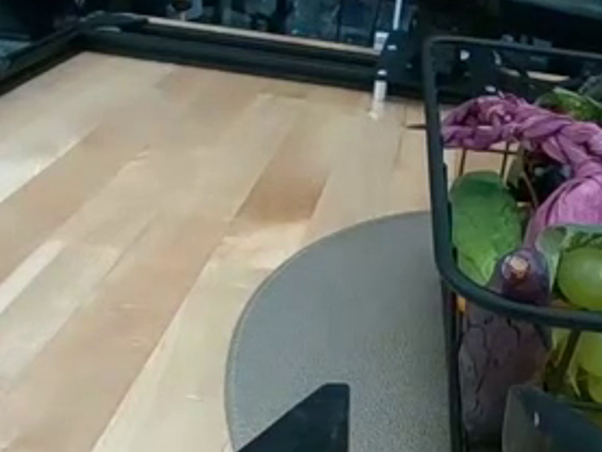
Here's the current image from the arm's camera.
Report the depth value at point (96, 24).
Approximately 0.800 metres.
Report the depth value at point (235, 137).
Approximately 0.612 metres.
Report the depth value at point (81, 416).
Approximately 0.310 metres.
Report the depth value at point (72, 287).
Approximately 0.397 metres.
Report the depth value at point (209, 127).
Approximately 0.629 metres.
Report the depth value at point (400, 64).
Approximately 0.676 metres.
